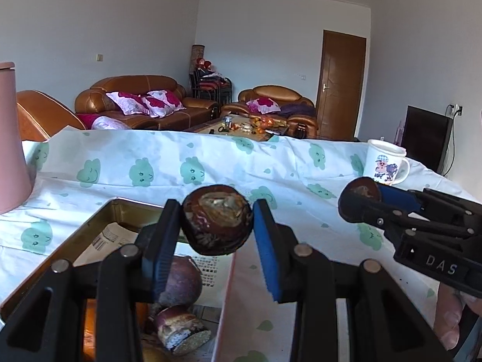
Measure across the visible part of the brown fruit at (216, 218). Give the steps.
Real span ≈ 3.6 cm
Edge pixels: (216, 184), (216, 256)
Apparent span = 256 - 184 = 72 px
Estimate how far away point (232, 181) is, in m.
0.430
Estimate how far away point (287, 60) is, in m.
4.131
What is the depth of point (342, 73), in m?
3.841
